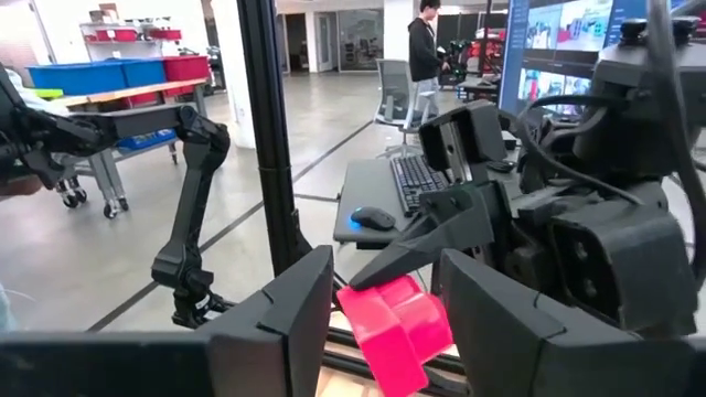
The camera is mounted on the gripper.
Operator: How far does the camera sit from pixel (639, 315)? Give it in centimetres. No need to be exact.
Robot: around 15 centimetres
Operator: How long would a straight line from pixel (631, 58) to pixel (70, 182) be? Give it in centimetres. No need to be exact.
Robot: around 401 centimetres
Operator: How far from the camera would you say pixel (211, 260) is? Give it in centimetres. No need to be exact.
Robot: around 243 centimetres
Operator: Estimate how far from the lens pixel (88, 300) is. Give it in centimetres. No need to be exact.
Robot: around 206 centimetres
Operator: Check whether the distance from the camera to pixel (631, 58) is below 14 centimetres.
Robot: no
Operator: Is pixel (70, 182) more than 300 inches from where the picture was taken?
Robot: no
